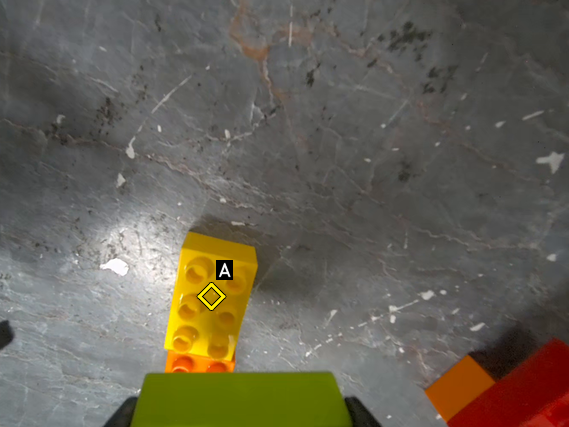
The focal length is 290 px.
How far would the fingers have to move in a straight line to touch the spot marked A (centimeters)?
4.3 centimeters
